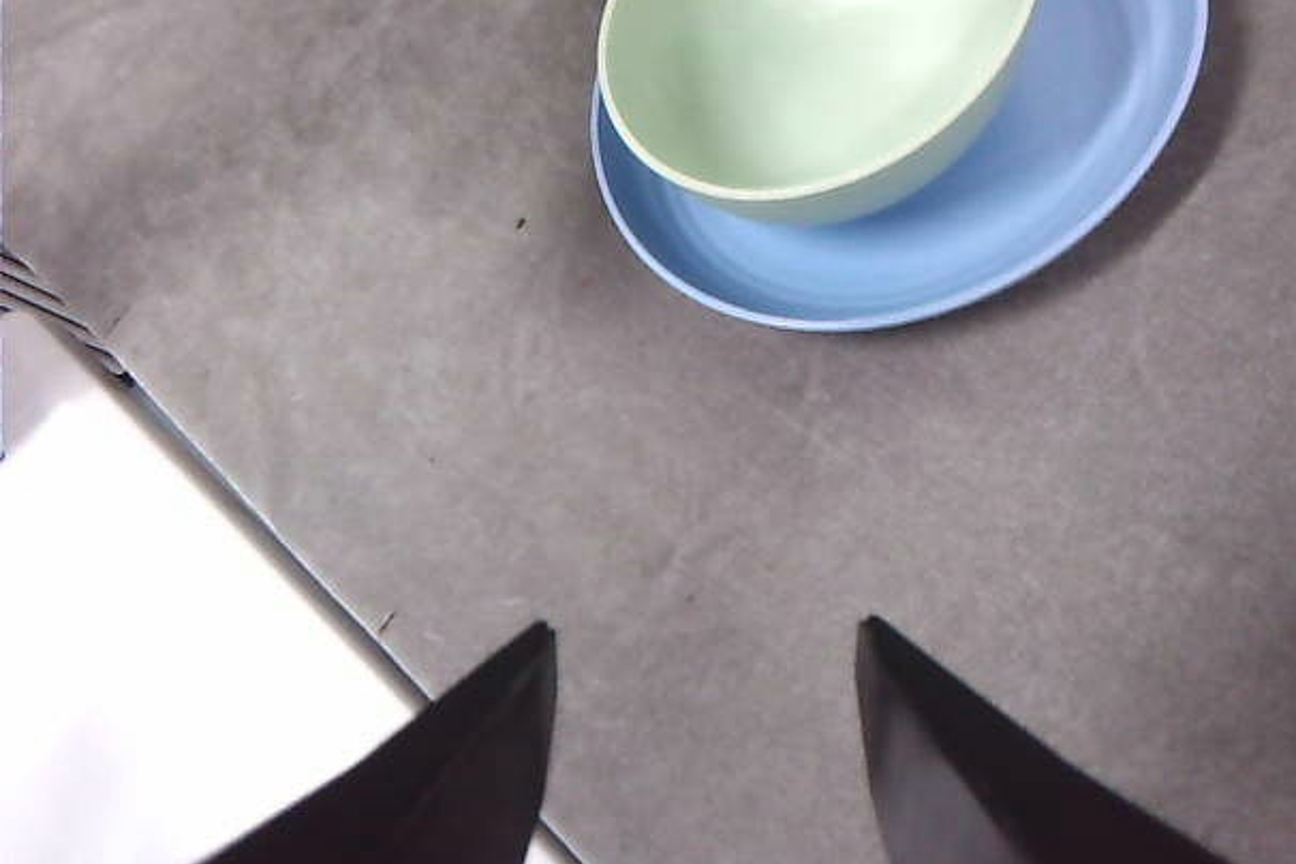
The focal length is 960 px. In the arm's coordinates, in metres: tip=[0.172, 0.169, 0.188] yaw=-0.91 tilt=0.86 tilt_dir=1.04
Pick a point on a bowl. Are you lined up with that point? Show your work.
Bowl: at (824, 39)
Going straight down, the gripper lands at: (942, 756)
Offset right in the picture ≈ -0.016 m
Offset up in the picture ≈ 0.243 m
Picture right, in the arm's axes = (cos(yaw), sin(yaw)) = (cos(-0.91), sin(-0.91)) = (0.614, -0.790)
Picture up, in the arm's axes = (-sin(yaw), cos(yaw)) = (0.790, 0.614)
Move = offset right × picture right + offset up × picture up = -0.016 × (0.614, -0.790) + 0.243 × (0.790, 0.614) = (0.182, 0.162) m
New position = tip + move = (0.172, 0.169) + (0.182, 0.162) = (0.354, 0.331) m
Distance to move = √(0.182² + 0.162²) = 0.244 m
Lined up (within 0.02 m)? 0.244 ≥ 0.02, so no
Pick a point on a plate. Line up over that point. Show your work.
Plate: at (1070, 167)
Going straight down, the gripper lands at: (942, 756)
Offset right in the picture ≈ 0.056 m
Offset up in the picture ≈ 0.168 m
Picture right, in the arm's axes = (cos(yaw), sin(yaw)) = (cos(-0.91), sin(-0.91)) = (0.614, -0.790)
Picture up, in the arm's axes = (-sin(yaw), cos(yaw)) = (0.790, 0.614)
Move = offset right × picture right + offset up × picture up = 0.056 × (0.614, -0.790) + 0.168 × (0.790, 0.614) = (0.167, 0.059) m
New position = tip + move = (0.172, 0.169) + (0.167, 0.059) = (0.339, 0.228) m
Distance to move = √(0.167² + 0.059²) = 0.177 m
Lined up before the move (within 0.02 m)? 0.177 ≥ 0.02, so no
